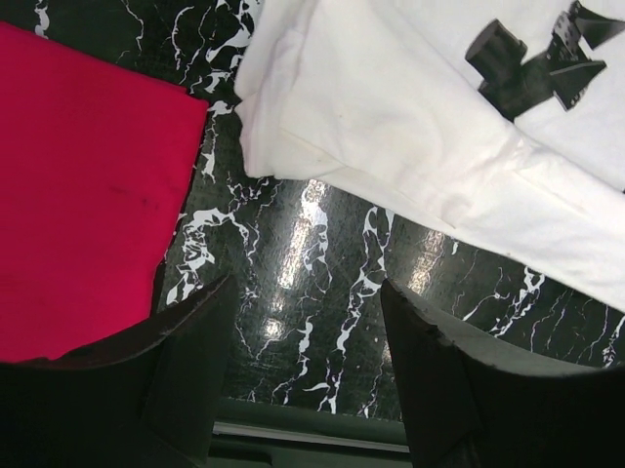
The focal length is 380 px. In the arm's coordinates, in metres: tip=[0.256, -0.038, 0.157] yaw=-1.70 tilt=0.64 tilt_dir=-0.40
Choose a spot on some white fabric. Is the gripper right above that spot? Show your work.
White fabric: pixel (363, 102)
Spot straight below the gripper: (273, 214)
Error right in the image ≈ 0.060 m
Error up in the image ≈ 0.081 m
Image right, in the arm's axes = (cos(yaw), sin(yaw)) = (cos(-1.70), sin(-1.70)) = (-0.129, -0.992)
Image up, in the arm's axes = (-sin(yaw), cos(yaw)) = (0.992, -0.129)
Move = error right × image right + error up × image up = 0.060 × (-0.129, -0.992) + 0.081 × (0.992, -0.129) = (0.073, -0.070) m
Goal = tip + move = (0.256, -0.038) + (0.073, -0.070) = (0.329, -0.108) m
Length of the move = √(0.073² + (-0.070)²) = 0.101 m
Lined up (within 0.02 m)? 0.101 ≥ 0.02, so no
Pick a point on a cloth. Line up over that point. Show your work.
Cloth: pixel (101, 136)
Spot straight below the gripper: (273, 214)
Error right in the image ≈ -0.110 m
Error up in the image ≈ 0.057 m
Image right, in the arm's axes = (cos(yaw), sin(yaw)) = (cos(-1.70), sin(-1.70)) = (-0.129, -0.992)
Image up, in the arm's axes = (-sin(yaw), cos(yaw)) = (0.992, -0.129)
Move = error right × image right + error up × image up = -0.110 × (-0.129, -0.992) + 0.057 × (0.992, -0.129) = (0.071, 0.102) m
Goal = tip + move = (0.256, -0.038) + (0.071, 0.102) = (0.327, 0.064) m
Length of the move = √(0.071² + 0.102²) = 0.124 m
Lined up to begin with (within 0.02 m)? 0.124 ≥ 0.02, so no
